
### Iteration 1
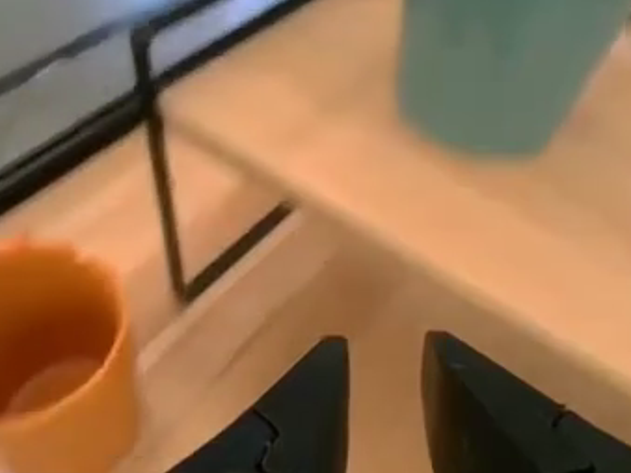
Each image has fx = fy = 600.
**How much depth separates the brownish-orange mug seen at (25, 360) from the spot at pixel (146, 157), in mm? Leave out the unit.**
144

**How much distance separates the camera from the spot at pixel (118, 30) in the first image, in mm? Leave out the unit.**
2017


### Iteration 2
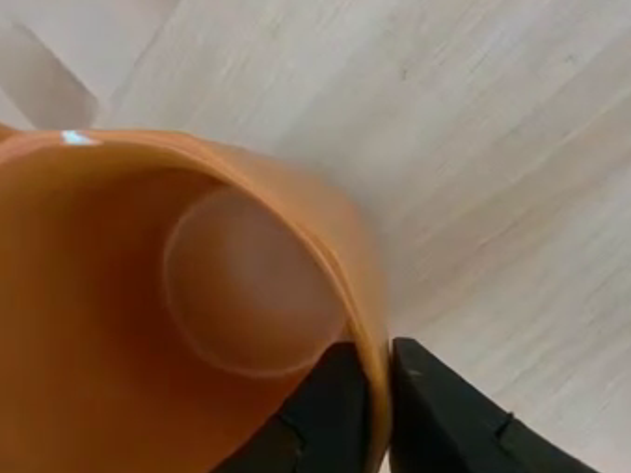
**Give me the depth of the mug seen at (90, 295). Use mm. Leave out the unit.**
141

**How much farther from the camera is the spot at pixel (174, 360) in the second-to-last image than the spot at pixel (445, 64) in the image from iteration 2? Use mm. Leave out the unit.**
156

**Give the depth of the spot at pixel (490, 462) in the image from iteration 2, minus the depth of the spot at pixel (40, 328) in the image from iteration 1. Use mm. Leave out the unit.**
-234

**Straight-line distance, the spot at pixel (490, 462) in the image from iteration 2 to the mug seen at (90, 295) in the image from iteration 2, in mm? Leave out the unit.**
107

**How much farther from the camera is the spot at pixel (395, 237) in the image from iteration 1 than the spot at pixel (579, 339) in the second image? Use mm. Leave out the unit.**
45

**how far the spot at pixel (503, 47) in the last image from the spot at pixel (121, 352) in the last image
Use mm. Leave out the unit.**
136

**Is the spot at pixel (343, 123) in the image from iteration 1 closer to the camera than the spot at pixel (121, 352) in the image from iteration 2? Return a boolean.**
false

